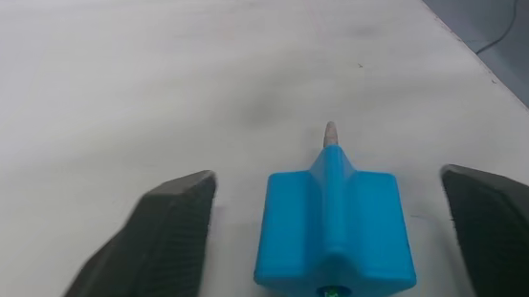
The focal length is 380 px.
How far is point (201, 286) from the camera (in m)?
0.095
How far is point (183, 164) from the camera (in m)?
0.125
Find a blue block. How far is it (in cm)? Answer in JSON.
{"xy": [334, 237], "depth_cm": 7.2}
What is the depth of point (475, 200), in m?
0.083
